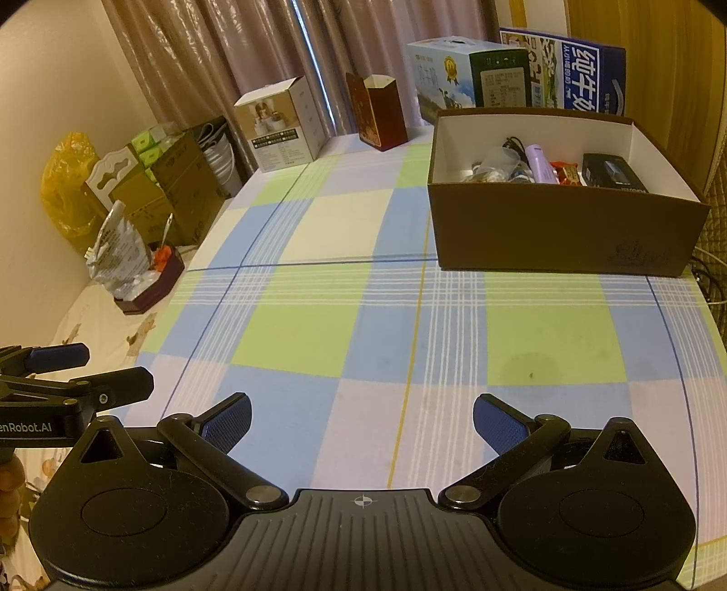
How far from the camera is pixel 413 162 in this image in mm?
594

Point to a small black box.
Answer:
[611, 173]

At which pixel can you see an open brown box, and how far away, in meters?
(564, 237), 0.317 meters

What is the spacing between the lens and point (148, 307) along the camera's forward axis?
3.313 feet

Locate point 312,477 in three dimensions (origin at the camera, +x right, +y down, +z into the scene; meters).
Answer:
(-0.045, 0.147, 0.282)

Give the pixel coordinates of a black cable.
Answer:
(514, 143)

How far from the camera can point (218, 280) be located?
1.677 ft

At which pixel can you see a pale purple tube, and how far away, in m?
(541, 166), 0.420 m

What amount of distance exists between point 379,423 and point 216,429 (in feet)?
0.746

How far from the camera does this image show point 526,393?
0.929 feet

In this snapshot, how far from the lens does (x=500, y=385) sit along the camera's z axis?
0.295 meters

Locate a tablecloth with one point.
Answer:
(346, 318)

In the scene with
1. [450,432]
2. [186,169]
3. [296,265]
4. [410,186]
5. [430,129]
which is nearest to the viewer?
[450,432]

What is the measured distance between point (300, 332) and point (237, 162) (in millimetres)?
1595

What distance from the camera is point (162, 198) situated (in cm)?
105.4

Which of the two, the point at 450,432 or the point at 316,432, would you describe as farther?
the point at 316,432

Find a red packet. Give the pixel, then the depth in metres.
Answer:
[568,175], 0.425 metres

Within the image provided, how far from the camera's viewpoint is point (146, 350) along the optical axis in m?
0.451

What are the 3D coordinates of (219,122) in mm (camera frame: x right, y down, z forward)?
(-714, -966, 1398)

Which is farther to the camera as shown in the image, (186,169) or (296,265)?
(186,169)

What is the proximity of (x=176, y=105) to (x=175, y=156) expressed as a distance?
746 mm

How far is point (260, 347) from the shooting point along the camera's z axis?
40.0cm

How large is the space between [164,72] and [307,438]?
204.6 centimetres
